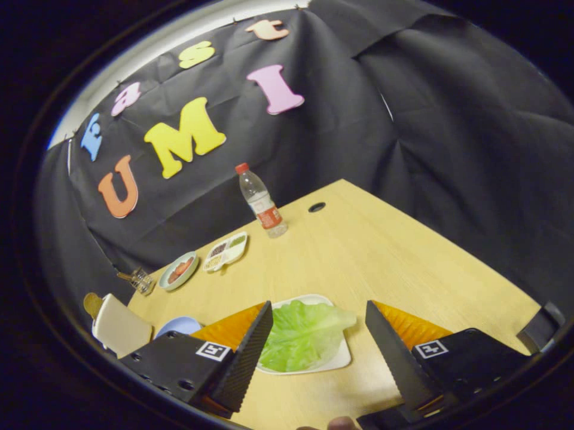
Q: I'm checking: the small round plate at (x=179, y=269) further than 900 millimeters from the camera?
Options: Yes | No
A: No
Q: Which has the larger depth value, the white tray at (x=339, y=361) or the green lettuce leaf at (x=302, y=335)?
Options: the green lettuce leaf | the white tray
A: the green lettuce leaf
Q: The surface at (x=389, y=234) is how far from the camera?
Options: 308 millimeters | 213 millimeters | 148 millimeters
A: 308 millimeters
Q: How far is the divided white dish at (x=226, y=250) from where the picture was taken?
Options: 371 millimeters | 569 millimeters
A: 569 millimeters
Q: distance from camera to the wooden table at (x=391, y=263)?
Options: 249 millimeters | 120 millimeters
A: 249 millimeters
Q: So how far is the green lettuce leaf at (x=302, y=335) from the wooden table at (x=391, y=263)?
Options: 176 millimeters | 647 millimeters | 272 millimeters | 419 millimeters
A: 176 millimeters
